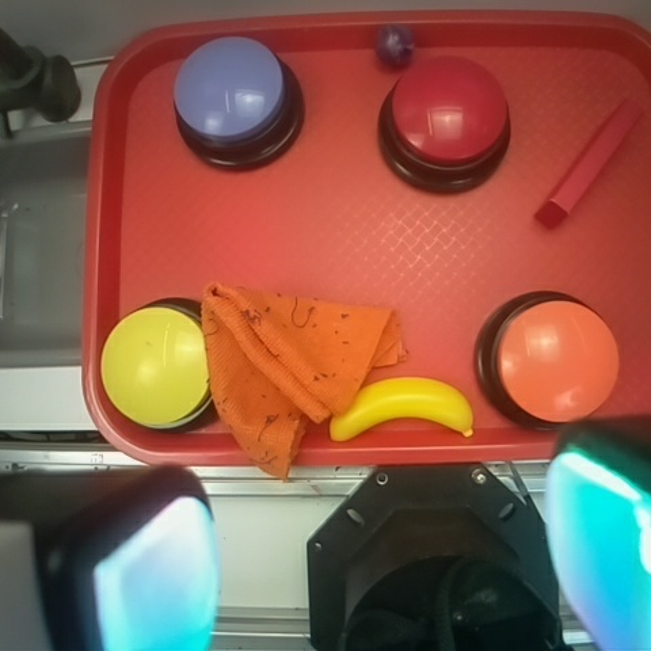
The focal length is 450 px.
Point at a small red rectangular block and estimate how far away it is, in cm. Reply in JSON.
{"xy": [590, 162], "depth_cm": 28.0}
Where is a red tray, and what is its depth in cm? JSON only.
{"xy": [380, 231], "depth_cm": 30.0}
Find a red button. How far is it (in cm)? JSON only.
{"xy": [446, 114], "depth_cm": 27.0}
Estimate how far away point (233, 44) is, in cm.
28.1
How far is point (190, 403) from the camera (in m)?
0.261
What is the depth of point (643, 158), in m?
0.306
